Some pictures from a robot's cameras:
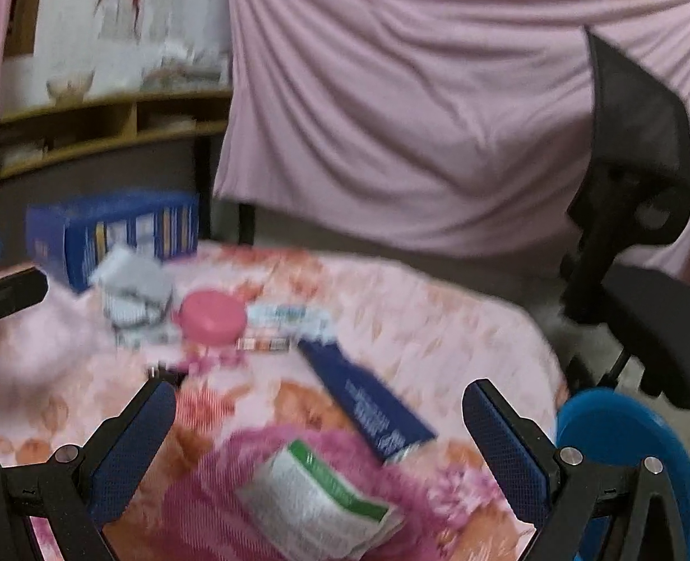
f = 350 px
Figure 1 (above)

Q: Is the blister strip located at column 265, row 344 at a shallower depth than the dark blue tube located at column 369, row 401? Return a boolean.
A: false
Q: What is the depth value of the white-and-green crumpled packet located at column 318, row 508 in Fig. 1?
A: about 5.4 inches
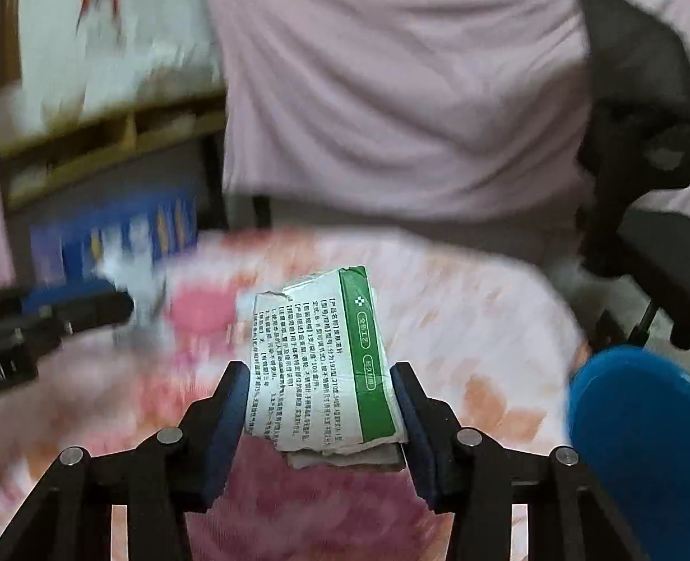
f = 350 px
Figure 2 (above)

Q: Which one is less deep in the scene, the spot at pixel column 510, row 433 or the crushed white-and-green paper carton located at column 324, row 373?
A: the crushed white-and-green paper carton located at column 324, row 373
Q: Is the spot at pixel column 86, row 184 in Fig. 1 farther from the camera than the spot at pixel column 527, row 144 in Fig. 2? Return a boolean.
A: true
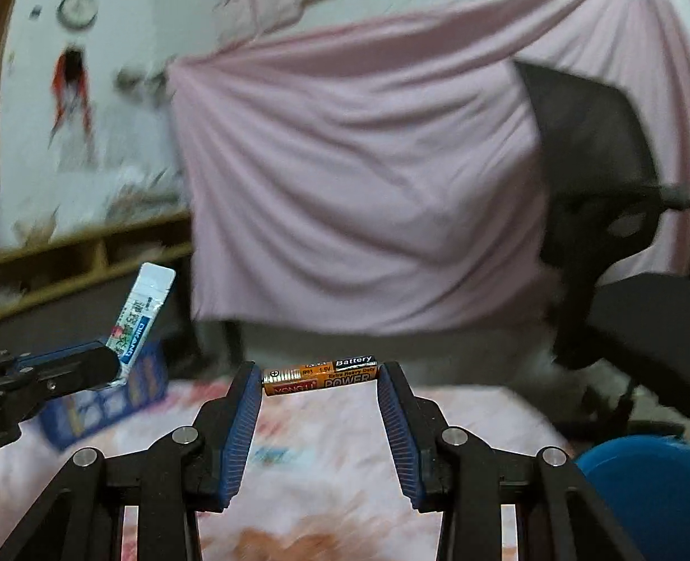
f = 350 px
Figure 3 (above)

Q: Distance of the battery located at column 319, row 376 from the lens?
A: about 4.6 inches
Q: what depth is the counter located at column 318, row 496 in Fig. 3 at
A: about 9.2 inches
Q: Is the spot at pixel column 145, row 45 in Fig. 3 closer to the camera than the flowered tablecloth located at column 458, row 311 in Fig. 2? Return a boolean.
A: false
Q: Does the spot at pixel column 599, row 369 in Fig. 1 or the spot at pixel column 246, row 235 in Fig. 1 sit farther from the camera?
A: the spot at pixel column 246, row 235 in Fig. 1
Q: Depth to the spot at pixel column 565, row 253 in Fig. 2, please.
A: about 37.3 inches
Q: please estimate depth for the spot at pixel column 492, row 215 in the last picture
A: about 35.4 inches
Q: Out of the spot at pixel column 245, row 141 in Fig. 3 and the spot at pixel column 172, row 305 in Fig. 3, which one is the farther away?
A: the spot at pixel column 172, row 305 in Fig. 3
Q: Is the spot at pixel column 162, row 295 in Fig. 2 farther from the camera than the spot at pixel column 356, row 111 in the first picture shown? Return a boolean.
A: false
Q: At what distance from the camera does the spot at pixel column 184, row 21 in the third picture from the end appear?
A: about 41.2 inches
